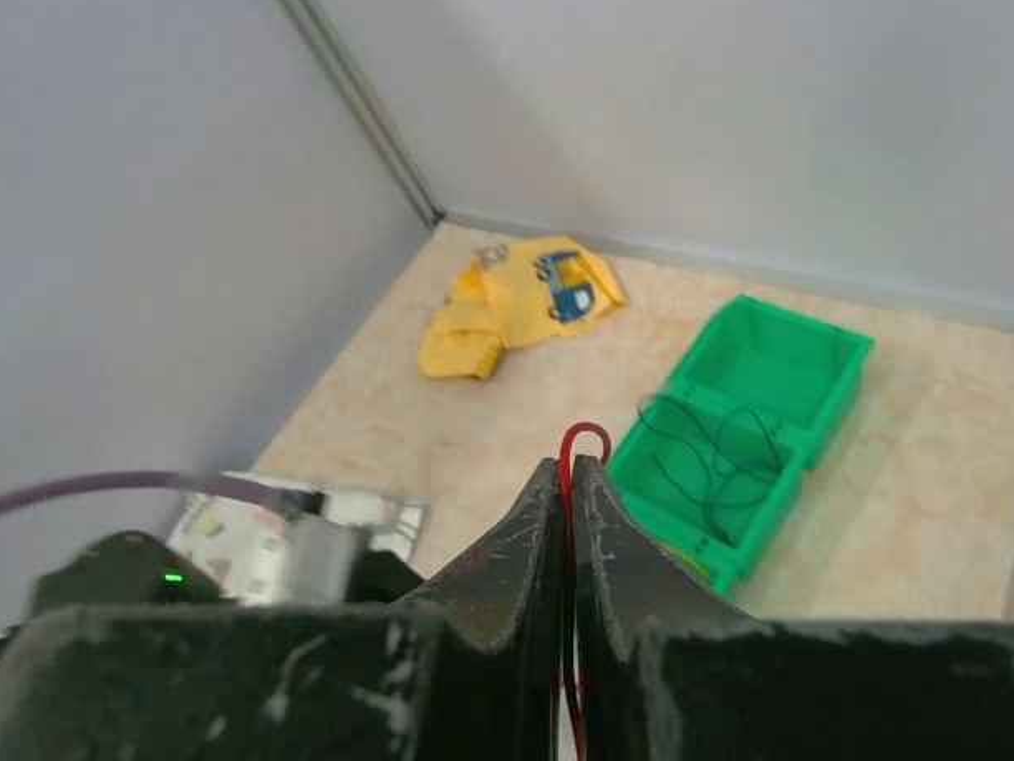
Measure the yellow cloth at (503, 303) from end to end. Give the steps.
True size: about 24.2 cm
Edges: (423, 343), (598, 257)
Apparent size = sqrt((598 - 423)^2 + (343 - 257)^2) = 195 px
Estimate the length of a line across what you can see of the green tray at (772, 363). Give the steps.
True size: about 15.1 cm
Edges: (665, 384), (803, 471)
Apparent size = sqrt((803 - 665)^2 + (471 - 384)^2) = 163 px
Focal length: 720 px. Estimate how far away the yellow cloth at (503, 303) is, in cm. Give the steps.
Distance from the camera = focal length * true size / apparent size = 720 * 24.2 / 195 = 89.4 cm
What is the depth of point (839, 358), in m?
0.676
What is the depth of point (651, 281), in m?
0.871
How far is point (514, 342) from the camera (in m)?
0.862
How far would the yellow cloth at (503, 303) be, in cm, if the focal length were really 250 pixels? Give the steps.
Distance from the camera = focal length * true size / apparent size = 250 * 24.2 / 195 = 31.0 cm
